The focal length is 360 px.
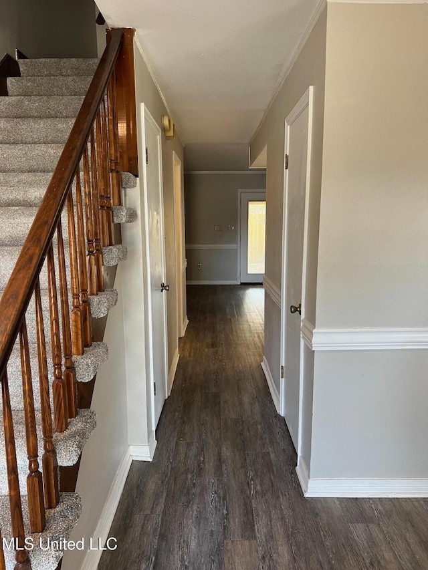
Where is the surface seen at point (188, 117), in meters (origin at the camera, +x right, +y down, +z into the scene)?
(-0.23, -1.49, 3.19)

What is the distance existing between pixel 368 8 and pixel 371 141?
1.72ft

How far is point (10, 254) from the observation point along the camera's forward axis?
173cm

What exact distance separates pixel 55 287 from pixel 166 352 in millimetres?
1819

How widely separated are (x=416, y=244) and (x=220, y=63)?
1.49 m

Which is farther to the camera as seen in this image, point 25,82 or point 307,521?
point 25,82

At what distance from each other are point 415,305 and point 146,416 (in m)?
1.58

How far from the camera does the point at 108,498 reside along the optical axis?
172cm

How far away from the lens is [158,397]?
2.49 m

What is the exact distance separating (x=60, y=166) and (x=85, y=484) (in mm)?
1211

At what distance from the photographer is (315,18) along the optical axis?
159 centimetres

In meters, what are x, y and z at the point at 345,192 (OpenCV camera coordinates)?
(0.59, -0.41, 1.61)

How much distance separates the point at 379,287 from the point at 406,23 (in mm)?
1126

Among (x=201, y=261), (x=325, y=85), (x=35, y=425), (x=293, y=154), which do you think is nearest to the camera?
(x=35, y=425)

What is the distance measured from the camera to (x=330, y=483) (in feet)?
5.97

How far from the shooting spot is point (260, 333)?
4406mm

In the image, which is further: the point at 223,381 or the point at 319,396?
the point at 223,381

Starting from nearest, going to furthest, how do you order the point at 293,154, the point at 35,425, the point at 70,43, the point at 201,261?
the point at 35,425 → the point at 293,154 → the point at 70,43 → the point at 201,261

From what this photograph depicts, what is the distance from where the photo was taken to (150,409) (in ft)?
7.20

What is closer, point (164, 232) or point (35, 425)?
point (35, 425)

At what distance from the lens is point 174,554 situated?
5.00 ft

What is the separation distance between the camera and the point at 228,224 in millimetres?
7402

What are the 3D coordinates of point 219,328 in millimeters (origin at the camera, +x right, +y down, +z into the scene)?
(73, 561, 4621)
